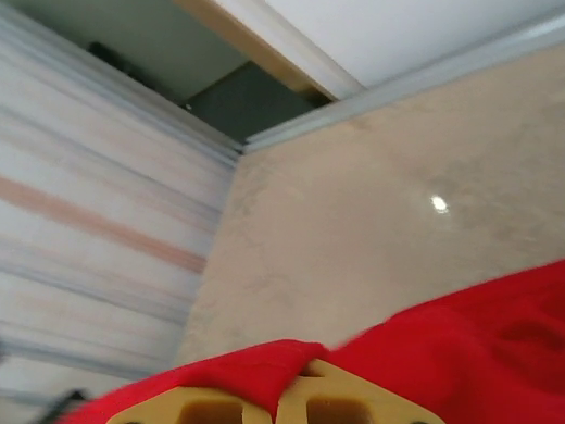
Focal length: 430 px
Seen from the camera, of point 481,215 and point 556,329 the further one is point 481,215.
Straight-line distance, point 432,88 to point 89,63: 571 mm.
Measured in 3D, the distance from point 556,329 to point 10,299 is 716 mm.
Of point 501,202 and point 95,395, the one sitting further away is point 95,395.
